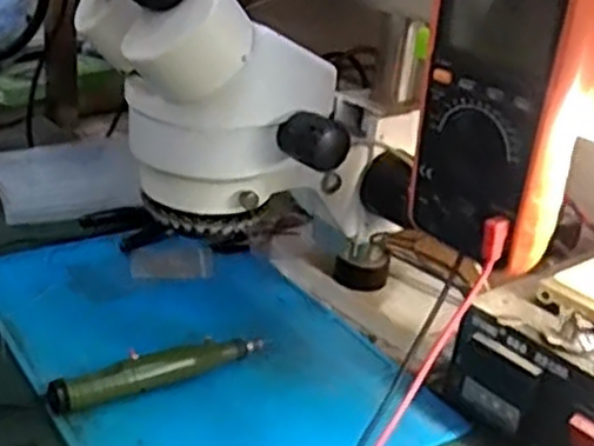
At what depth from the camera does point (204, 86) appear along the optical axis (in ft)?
1.48

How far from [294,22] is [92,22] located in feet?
1.38

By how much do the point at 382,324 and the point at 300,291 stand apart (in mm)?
81

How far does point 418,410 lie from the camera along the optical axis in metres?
0.56

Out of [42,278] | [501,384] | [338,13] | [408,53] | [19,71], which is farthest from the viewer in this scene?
[19,71]

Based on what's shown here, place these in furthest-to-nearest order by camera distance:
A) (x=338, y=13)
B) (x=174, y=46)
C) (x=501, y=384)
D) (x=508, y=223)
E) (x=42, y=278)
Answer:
(x=338, y=13)
(x=42, y=278)
(x=501, y=384)
(x=508, y=223)
(x=174, y=46)

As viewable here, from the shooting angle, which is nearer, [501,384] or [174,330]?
[501,384]

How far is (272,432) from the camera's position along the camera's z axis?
1.762 feet

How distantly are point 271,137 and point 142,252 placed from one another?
10.41 inches

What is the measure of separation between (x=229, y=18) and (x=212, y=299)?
297 mm

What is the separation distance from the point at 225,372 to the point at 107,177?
29.6cm

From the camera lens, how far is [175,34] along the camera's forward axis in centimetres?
42.4

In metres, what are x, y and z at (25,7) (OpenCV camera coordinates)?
(-0.337, -0.268, 0.963)

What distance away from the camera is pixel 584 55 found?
42.9 cm

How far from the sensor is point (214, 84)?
1.481 feet

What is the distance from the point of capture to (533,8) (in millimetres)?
421

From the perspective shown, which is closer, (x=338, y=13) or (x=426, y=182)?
(x=426, y=182)

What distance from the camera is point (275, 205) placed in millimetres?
766

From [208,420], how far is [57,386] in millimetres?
102

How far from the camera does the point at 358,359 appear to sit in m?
0.62

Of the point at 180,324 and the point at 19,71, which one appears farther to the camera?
the point at 19,71

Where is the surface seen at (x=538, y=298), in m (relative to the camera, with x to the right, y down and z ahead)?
(0.153, 0.048, 0.548)

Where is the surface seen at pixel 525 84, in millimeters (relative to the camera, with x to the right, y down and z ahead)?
(116, -72, 435)
